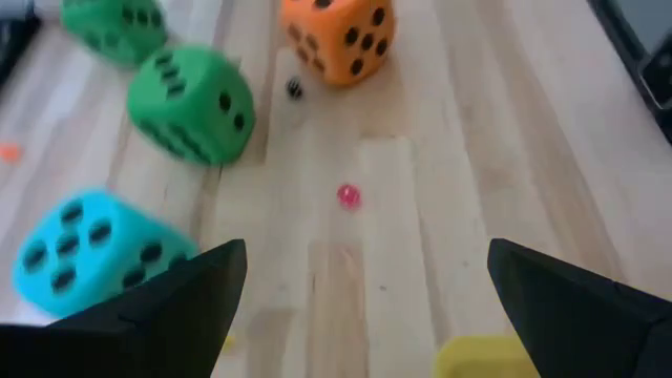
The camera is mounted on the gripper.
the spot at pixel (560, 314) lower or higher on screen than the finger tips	lower
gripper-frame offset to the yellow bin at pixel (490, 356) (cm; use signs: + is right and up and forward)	(8.4, -11.3, 6.7)
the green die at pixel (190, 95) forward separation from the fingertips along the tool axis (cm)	17.7
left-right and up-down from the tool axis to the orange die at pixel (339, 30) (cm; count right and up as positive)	(-1.0, 8.5)
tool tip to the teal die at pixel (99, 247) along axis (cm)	9.1
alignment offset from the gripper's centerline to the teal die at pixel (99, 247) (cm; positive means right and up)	(-16.2, -5.0)
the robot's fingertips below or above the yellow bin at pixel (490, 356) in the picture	above
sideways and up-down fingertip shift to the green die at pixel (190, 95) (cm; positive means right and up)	(-12.7, 3.6)
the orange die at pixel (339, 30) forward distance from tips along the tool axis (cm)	21.4
